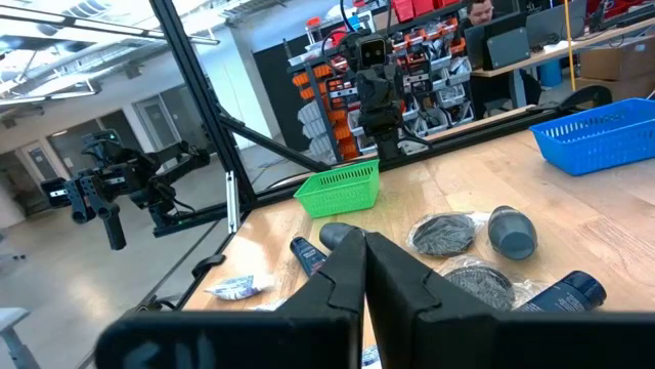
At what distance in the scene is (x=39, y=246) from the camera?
4402mm

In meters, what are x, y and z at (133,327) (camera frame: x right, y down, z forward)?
(-0.021, 0.015, 0.035)

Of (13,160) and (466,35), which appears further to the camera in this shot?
(13,160)

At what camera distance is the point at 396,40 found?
2.290m

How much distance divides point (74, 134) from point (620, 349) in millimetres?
5710

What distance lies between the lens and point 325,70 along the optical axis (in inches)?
109.14

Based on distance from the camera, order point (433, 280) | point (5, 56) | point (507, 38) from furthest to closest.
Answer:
point (5, 56), point (507, 38), point (433, 280)

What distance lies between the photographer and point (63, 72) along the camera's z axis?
13.611ft

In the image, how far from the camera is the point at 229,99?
4.676m

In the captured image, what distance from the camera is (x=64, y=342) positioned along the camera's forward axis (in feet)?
7.167

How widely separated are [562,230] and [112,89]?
536.9cm

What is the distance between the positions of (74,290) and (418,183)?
351.8cm

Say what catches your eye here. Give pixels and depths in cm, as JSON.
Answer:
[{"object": "dark bottle", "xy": [512, 231], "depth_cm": 33.0}, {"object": "disc", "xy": [444, 235], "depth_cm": 41.3}]

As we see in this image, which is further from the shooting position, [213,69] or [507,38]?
[213,69]

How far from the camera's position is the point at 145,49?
14.277 ft

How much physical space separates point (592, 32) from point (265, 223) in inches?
109.28

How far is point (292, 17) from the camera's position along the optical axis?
4.423 m

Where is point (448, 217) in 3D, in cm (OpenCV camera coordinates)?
(16.2, 4.0, 45.4)
